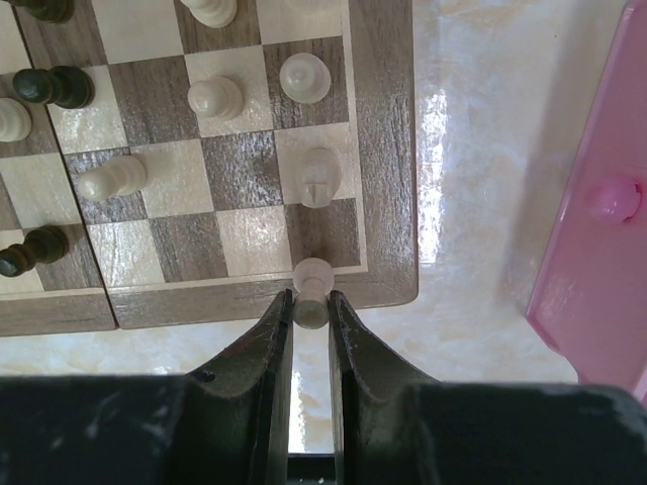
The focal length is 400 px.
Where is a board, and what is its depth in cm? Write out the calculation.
Location: (203, 247)
Endpoints: (65, 165), (414, 157)
Size in the image = √((414 - 65)² + (165 - 157)²) = 349 px
Actual size ≈ 14.4 cm
Depth = focal length · actual size / size in the image = 400 · 14.4 / 349 = 16.5 cm
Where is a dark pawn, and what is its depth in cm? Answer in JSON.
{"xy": [45, 245], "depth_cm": 16.6}
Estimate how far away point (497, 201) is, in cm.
18.9
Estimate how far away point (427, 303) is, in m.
0.210
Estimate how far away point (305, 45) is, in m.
0.146
